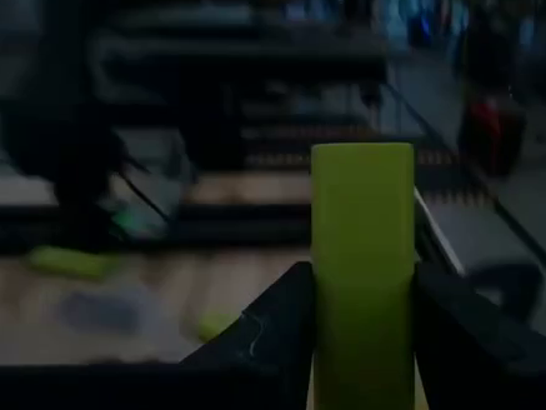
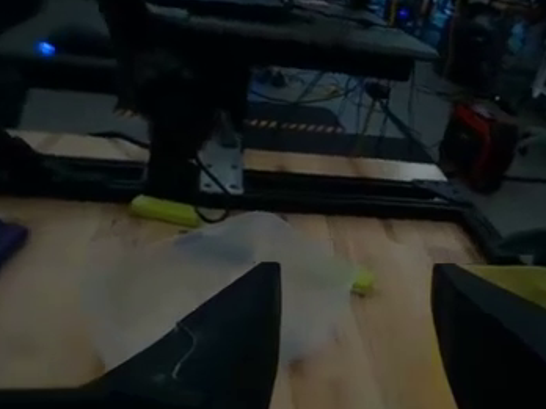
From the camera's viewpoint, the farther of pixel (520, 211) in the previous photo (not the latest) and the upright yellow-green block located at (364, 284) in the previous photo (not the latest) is pixel (520, 211) in the previous photo (not the latest).
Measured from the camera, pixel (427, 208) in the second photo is 0.64 meters away.
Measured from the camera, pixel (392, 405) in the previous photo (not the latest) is 0.09 meters away.
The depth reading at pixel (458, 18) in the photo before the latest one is 3.76 meters.
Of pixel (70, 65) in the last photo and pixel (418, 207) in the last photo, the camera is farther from pixel (70, 65) in the last photo.
